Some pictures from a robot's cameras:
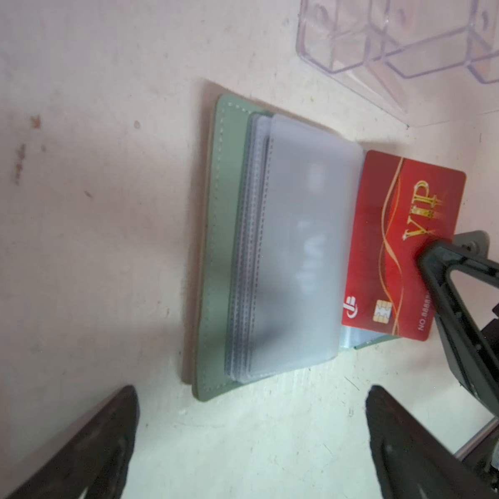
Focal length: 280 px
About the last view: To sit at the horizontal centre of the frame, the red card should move left.
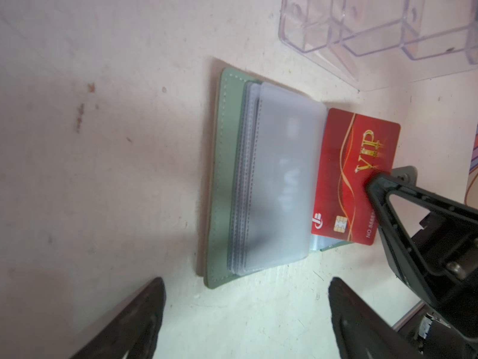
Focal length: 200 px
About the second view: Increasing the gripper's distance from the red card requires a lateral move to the left.
